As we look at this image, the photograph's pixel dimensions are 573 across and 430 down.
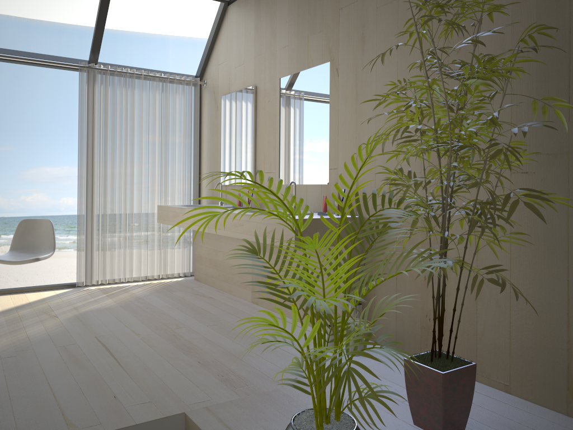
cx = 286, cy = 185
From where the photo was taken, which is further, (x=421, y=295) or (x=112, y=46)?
(x=112, y=46)

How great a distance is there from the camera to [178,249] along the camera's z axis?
5088 millimetres

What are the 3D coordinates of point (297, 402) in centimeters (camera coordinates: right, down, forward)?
(5, 97, 220)

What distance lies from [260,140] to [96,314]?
6.21 feet

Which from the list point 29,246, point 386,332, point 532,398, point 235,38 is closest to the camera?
point 532,398

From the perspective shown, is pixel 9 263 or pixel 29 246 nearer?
pixel 9 263

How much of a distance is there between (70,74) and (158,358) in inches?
516

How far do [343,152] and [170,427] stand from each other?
198cm

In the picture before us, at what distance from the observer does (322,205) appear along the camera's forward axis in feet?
11.1

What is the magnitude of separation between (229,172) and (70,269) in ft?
46.5

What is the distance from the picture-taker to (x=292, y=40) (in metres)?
3.88

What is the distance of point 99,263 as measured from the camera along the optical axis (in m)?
4.67

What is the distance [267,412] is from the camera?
6.89 feet

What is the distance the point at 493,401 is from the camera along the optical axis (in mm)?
2236

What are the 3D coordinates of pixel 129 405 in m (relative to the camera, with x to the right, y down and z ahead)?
(-0.69, 0.96, 2.16)

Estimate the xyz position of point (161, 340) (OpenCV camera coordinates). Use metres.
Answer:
(-0.78, 0.96, 3.08)

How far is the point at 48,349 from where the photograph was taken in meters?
2.90

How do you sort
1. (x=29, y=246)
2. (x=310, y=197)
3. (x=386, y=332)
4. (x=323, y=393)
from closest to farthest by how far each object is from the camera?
(x=323, y=393) → (x=386, y=332) → (x=310, y=197) → (x=29, y=246)

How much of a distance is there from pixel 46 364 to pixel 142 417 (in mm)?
909

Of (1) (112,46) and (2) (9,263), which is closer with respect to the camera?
(2) (9,263)

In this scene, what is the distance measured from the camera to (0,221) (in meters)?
13.2

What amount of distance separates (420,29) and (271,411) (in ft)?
6.97

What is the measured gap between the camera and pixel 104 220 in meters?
4.70
